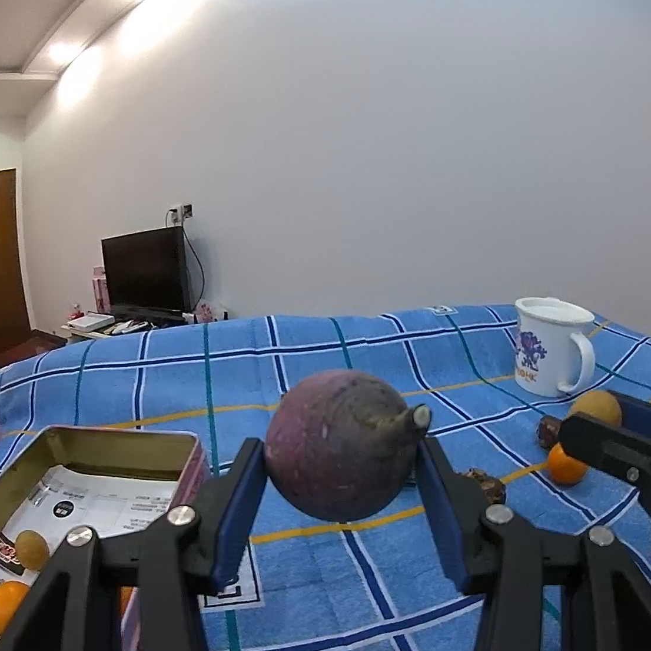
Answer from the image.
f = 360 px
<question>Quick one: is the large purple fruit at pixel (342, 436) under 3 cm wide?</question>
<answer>no</answer>
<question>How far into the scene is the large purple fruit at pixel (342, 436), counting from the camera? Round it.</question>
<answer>10 cm from the camera.</answer>
